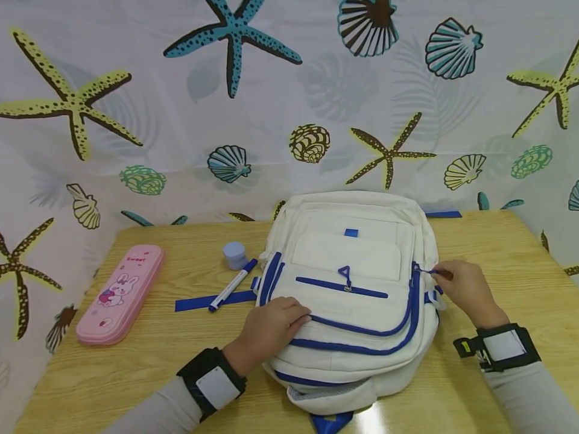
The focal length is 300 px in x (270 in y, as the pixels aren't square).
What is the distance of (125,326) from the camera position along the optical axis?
558 millimetres

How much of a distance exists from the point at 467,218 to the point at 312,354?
56.8cm

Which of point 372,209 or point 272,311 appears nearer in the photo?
point 272,311

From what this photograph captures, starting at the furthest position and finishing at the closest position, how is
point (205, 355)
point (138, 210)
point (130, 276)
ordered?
point (138, 210) > point (130, 276) > point (205, 355)

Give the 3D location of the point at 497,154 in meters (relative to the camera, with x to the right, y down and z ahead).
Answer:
(0.459, -0.155, 0.626)

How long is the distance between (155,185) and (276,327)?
446 mm

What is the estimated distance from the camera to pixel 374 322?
44.3 centimetres

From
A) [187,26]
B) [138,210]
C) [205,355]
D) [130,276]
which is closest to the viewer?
[205,355]

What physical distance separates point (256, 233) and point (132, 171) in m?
0.291

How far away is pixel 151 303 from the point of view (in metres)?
0.614

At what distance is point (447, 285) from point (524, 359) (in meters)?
0.137

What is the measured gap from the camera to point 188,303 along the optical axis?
23.63 inches

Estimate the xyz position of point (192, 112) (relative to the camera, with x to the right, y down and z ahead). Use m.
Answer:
(-0.168, -0.204, 0.551)

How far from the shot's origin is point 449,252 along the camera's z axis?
661 mm

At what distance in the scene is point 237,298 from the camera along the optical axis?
610mm

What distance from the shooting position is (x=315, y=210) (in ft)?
2.208

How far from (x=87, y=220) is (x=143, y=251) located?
12.0 centimetres

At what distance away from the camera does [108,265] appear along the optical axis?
2.243 feet

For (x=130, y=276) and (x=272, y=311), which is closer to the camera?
(x=272, y=311)

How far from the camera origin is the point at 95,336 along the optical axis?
1.770 feet

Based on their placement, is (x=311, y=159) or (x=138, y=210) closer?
(x=311, y=159)

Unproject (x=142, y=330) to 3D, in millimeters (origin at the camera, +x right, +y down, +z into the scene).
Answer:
(-261, 226, 573)

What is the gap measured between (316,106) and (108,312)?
1.770 feet
